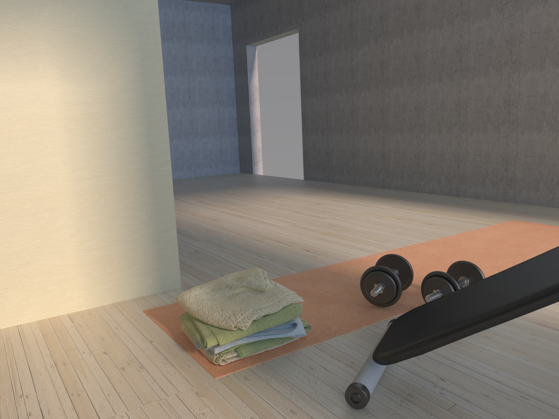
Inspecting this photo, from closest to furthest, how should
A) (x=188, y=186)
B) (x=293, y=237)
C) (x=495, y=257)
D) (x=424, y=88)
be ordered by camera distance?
(x=495, y=257), (x=293, y=237), (x=424, y=88), (x=188, y=186)

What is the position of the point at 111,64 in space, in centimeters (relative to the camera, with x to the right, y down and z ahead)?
(-72, -62, 207)

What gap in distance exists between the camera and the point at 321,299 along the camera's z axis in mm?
2128

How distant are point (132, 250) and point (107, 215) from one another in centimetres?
20

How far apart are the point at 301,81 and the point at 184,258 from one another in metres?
4.32

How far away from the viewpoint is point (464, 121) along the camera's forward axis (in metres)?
4.58

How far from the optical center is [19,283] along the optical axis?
1980mm

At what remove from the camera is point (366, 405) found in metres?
1.32

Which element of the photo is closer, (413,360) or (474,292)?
(474,292)

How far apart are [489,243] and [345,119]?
3347 mm

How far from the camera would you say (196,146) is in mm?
7944

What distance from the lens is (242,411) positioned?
1.32 m

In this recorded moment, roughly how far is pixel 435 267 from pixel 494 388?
1.17 metres

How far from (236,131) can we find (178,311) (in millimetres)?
6504

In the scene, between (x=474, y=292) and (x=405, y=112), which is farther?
(x=405, y=112)

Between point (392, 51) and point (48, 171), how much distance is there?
4.17m

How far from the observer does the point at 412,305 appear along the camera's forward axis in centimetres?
200

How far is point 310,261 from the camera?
9.00 ft

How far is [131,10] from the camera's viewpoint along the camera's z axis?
6.87 ft

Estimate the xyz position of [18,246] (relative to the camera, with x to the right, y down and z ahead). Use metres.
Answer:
(-1.06, 0.15, 1.96)

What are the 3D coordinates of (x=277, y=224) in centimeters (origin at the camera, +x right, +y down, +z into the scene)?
(-2, 12, 381)

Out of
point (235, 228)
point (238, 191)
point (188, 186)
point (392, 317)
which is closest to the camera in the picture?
point (392, 317)

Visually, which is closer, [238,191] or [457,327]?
[457,327]
